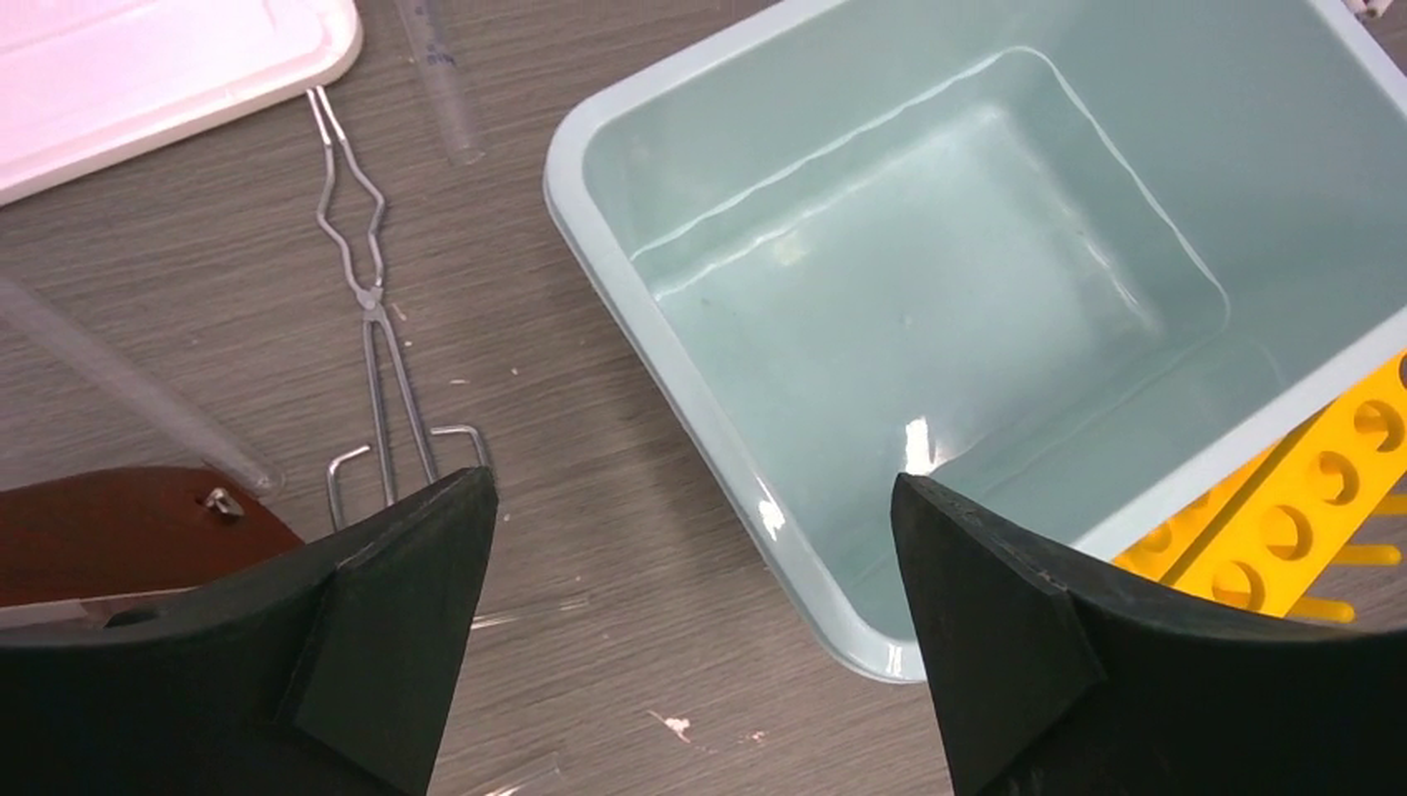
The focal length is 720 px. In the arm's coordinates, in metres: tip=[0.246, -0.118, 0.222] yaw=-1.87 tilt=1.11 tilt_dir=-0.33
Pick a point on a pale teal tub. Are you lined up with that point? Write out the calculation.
Pale teal tub: pixel (989, 239)
Spot straight below the gripper: (667, 538)
Offset right in the picture ≈ 0.175 m
Offset up in the picture ≈ 0.160 m
Picture right, in the arm's axes = (cos(yaw), sin(yaw)) = (cos(-1.87), sin(-1.87)) = (-0.295, -0.956)
Picture up, in the arm's axes = (-sin(yaw), cos(yaw)) = (0.956, -0.295)
Move = offset right × picture right + offset up × picture up = 0.175 × (-0.295, -0.956) + 0.160 × (0.956, -0.295) = (0.101, -0.214) m
New position = tip + move = (0.246, -0.118) + (0.101, -0.214) = (0.347, -0.332) m
Length of the move = √(0.101² + (-0.214)²) = 0.237 m
Lined up (within 0.02 m)? 0.237 ≥ 0.02, so no
